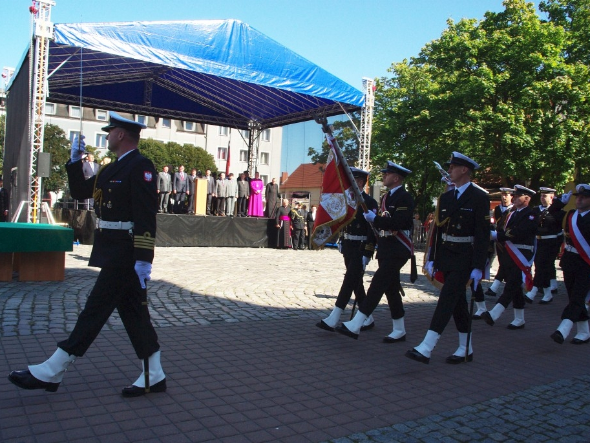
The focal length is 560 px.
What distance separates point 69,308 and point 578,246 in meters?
6.60

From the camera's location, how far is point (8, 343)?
5.50m

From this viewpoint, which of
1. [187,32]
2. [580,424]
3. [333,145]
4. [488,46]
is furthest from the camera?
[488,46]

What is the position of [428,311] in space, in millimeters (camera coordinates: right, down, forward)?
(2097, 1408, 8781)

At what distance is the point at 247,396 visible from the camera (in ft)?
14.4

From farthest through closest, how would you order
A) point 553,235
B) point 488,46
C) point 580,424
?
point 488,46
point 553,235
point 580,424

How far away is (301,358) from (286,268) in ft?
26.4

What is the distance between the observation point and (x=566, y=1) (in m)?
28.5

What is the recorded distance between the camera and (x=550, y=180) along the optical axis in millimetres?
26726

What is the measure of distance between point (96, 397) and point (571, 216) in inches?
252

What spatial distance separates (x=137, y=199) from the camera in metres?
4.10

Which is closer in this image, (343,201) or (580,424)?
(580,424)

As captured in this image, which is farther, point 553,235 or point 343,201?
point 553,235

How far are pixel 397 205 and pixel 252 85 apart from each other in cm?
1511

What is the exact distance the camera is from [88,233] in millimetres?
16506

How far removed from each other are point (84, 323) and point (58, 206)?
22272 millimetres

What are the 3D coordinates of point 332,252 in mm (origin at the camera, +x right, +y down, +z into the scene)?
(1369, 1134, 20428)

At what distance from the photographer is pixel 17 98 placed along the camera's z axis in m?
15.8

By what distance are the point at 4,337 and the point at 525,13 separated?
2886 centimetres

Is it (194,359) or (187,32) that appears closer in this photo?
(194,359)

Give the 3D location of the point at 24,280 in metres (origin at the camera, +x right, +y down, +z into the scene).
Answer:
(-4.47, 0.98, 9.16)

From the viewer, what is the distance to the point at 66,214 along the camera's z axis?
19541 millimetres

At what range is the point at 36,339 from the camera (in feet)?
18.7
